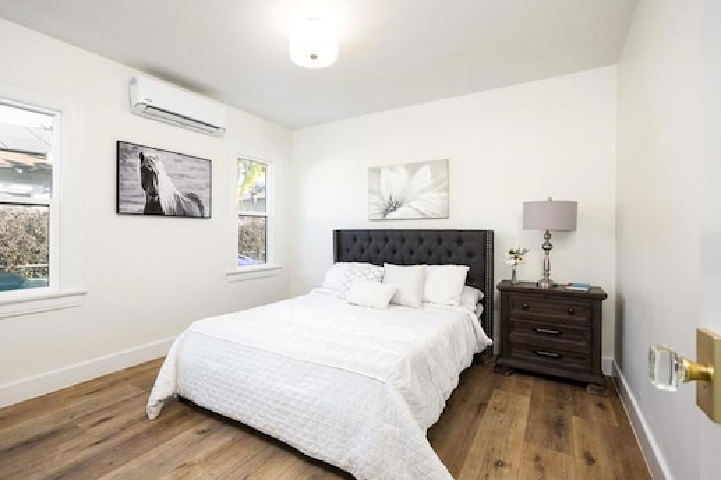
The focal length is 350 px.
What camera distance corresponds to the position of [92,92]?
2585mm

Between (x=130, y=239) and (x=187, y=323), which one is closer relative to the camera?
(x=130, y=239)

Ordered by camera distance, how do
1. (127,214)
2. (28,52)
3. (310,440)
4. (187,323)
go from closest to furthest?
(310,440)
(28,52)
(127,214)
(187,323)

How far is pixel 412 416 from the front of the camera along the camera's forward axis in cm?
161

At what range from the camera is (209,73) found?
295 centimetres

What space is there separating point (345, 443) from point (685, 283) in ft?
5.02

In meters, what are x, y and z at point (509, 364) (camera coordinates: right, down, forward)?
(1.19, 1.01, 3.01)

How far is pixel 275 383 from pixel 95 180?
7.18ft

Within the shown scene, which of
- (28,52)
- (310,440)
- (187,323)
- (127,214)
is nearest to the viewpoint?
(310,440)

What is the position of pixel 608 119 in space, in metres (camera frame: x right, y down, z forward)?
(2.03, -1.00, 3.06)

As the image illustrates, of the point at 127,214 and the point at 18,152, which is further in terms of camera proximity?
the point at 127,214

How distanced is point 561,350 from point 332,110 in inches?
125

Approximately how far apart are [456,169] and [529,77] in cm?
99

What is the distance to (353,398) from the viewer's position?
1.70 m

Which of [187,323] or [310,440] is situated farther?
[187,323]

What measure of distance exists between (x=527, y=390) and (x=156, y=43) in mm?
3771

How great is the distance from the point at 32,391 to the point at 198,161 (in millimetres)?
2232

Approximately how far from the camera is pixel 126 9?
2.06 m

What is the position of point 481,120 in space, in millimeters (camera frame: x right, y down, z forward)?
(1168, -1172, 3522)

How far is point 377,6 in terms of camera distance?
2.13 m

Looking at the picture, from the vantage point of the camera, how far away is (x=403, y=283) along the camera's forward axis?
3123 mm

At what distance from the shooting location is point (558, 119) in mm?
3220

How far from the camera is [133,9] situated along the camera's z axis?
2.07 metres
